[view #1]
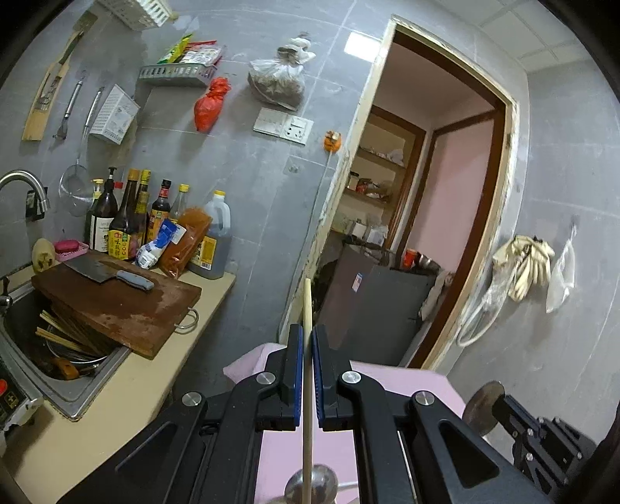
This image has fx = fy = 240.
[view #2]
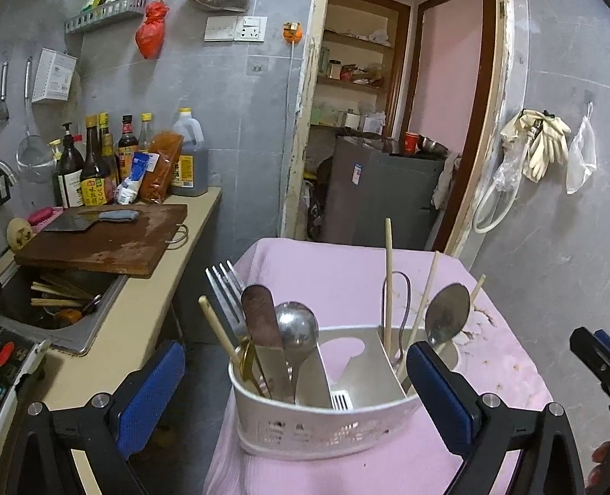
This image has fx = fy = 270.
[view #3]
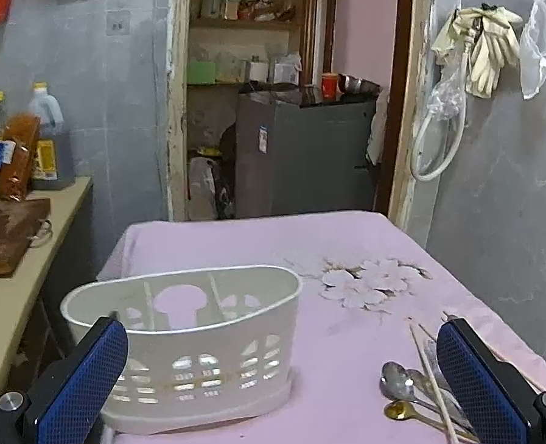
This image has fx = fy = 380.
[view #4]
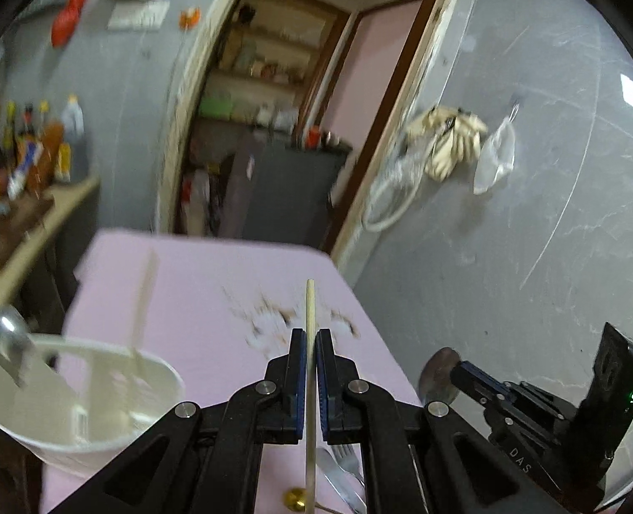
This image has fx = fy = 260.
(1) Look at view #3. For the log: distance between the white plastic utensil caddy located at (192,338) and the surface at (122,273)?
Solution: Roughly 33.5cm.
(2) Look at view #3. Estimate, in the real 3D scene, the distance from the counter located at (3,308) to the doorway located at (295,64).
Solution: It comes to 203.1cm.
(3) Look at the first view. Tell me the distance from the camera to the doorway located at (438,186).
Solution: Looks like 154.4cm.
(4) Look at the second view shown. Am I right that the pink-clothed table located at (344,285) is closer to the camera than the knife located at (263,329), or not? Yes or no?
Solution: no
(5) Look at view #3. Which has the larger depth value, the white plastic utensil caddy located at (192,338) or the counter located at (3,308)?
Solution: The counter is farther.
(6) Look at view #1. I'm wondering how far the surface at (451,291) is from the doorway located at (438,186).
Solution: Around 98.7cm, point to point.
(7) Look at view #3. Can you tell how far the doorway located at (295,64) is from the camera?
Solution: Its depth is about 206.7cm.
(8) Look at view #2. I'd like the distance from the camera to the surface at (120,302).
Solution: The surface at (120,302) sits about 33.2cm away.
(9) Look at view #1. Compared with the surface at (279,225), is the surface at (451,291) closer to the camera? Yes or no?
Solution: no
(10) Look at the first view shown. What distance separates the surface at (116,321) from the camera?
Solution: 30.3cm, roughly.
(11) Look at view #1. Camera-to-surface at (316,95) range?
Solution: Its depth is about 61.2cm.
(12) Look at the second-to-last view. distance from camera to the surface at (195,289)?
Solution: Its depth is about 31.8cm.
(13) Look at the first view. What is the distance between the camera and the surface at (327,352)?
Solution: Depth: 10.0cm.
